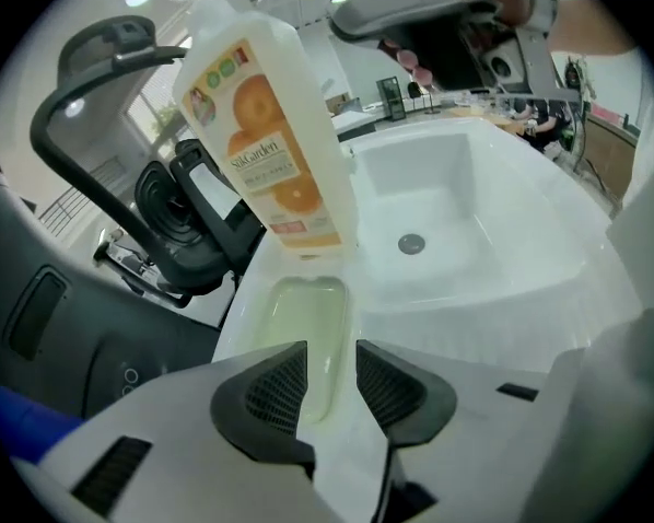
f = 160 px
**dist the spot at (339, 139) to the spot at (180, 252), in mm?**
882 mm

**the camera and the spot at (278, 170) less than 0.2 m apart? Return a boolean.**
true

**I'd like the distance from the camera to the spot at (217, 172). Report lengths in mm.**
408 mm

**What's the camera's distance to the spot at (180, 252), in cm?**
39.6 cm

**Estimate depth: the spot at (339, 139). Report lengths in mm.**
774 mm

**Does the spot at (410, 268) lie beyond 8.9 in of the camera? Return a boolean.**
true

